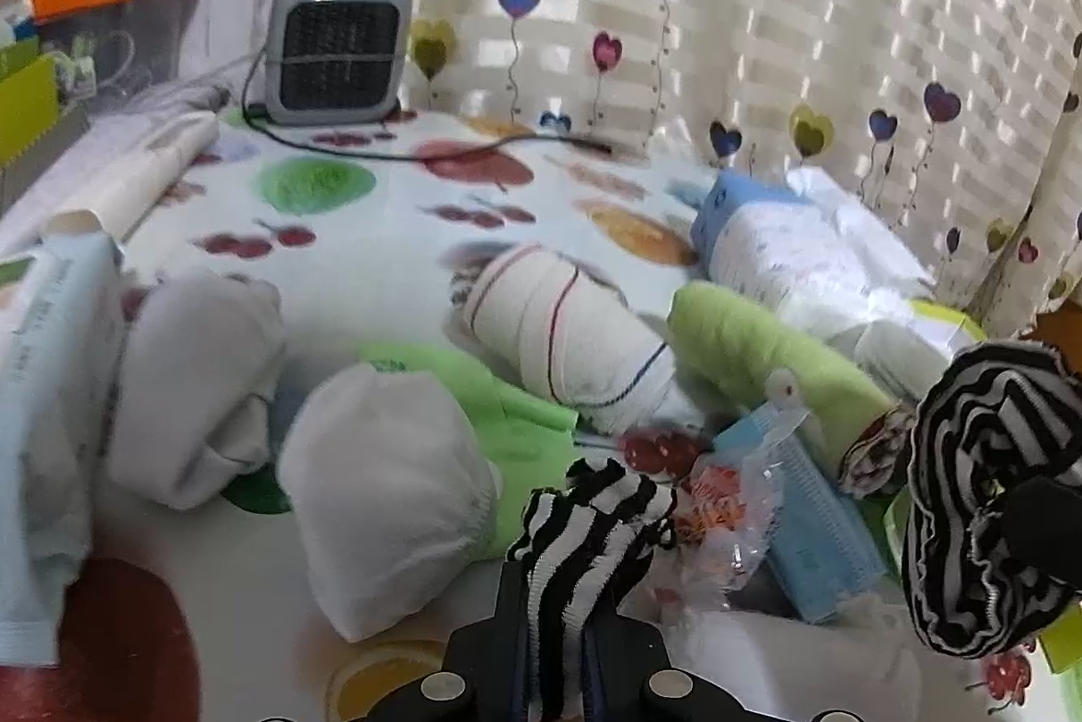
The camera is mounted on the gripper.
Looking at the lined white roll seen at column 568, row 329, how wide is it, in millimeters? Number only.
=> 50
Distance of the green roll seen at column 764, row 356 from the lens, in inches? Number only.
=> 7.6
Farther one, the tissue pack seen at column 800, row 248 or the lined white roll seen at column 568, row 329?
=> tissue pack
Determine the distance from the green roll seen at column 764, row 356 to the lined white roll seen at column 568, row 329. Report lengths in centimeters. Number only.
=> 7.4
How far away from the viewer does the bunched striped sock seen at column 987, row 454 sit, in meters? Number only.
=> 0.101
